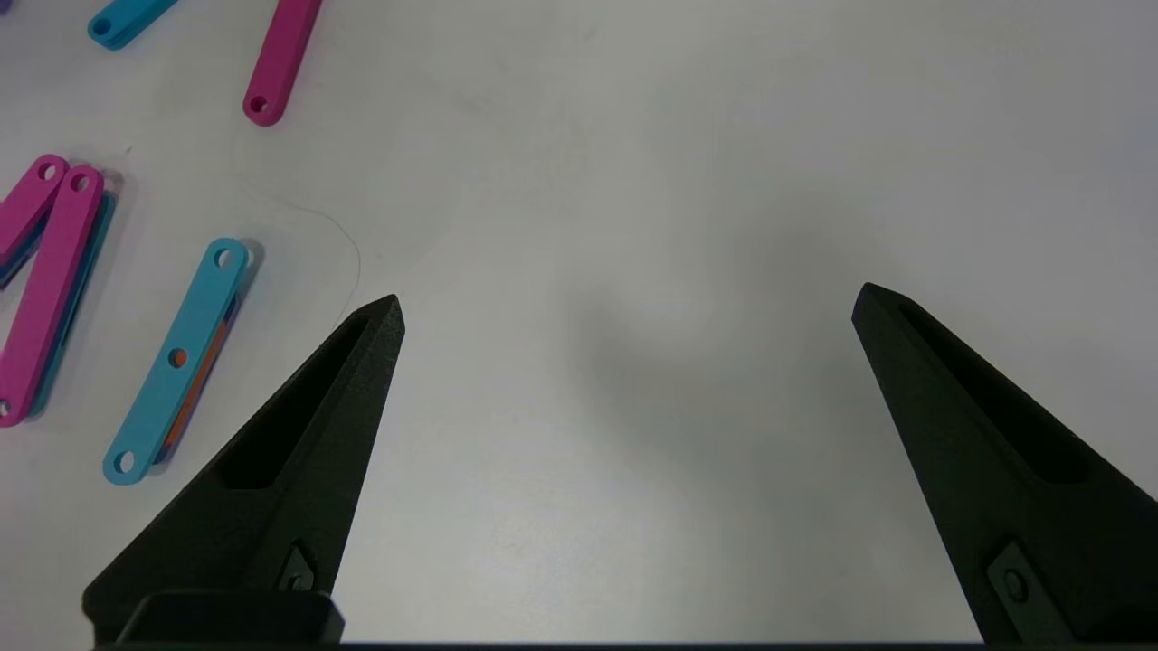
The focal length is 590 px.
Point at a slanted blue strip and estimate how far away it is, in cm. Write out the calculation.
Pixel: (214, 286)
Endpoints: (117, 484), (237, 240)
Span in the image = sqrt((237 - 117)^2 + (484 - 240)^2) = 272 px
Physical span ≈ 11.8 cm
Distance = focal length * physical span / span in the image = 590 * 11.8 / 272 = 25.6 cm
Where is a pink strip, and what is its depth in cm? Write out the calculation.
Pixel: (82, 186)
Endpoints: (25, 290), (66, 304)
Span in the image = sqrt((66 - 25)^2 + (304 - 290)^2) = 43 px
Physical span ≈ 2.0 cm
Distance = focal length * physical span / span in the image = 590 * 2.0 / 43 = 27.4 cm
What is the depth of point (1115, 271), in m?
0.244
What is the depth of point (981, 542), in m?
0.084
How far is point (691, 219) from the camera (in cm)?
26.6
